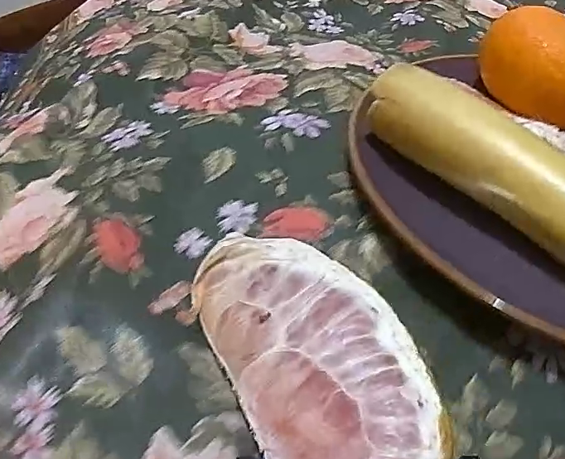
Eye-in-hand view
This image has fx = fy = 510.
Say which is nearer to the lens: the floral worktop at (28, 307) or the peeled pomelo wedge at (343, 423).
Going with the peeled pomelo wedge.
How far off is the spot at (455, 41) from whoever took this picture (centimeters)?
Depth: 31.9 cm.
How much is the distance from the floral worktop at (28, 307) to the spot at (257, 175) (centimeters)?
I'd say 9.7 cm.
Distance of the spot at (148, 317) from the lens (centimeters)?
Looks like 14.9 cm.
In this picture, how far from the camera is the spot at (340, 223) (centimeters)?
18.0 cm, roughly.
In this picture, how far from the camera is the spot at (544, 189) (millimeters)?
155 mm from the camera.
